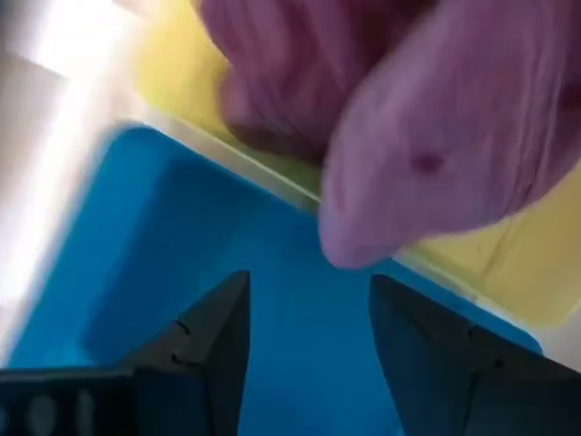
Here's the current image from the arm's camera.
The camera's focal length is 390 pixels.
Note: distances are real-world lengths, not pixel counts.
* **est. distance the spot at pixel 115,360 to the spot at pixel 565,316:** 30.3 cm
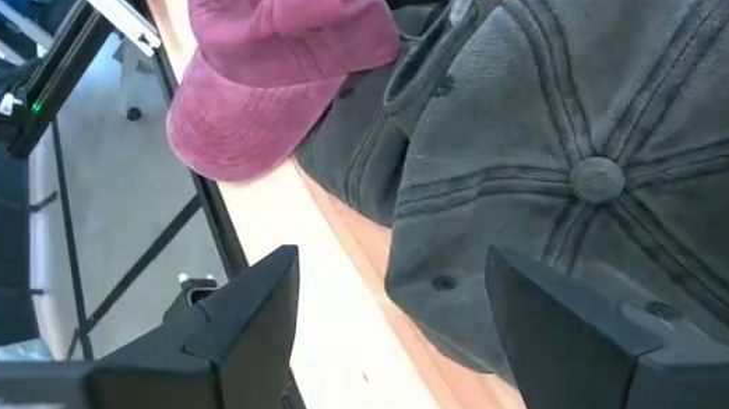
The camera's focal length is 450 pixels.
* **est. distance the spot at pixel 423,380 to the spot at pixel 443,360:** 1.4 cm
